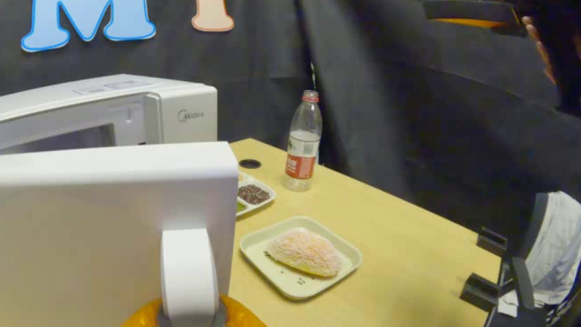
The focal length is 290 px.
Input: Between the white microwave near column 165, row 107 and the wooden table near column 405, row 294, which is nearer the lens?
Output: the white microwave
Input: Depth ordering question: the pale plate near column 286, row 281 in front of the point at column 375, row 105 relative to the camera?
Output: yes
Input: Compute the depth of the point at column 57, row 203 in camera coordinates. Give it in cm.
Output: about 8.8 centimetres
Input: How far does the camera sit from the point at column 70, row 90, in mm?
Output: about 262 millimetres
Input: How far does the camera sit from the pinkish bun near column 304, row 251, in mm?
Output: about 413 millimetres
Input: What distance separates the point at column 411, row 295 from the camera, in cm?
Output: about 38.8 centimetres
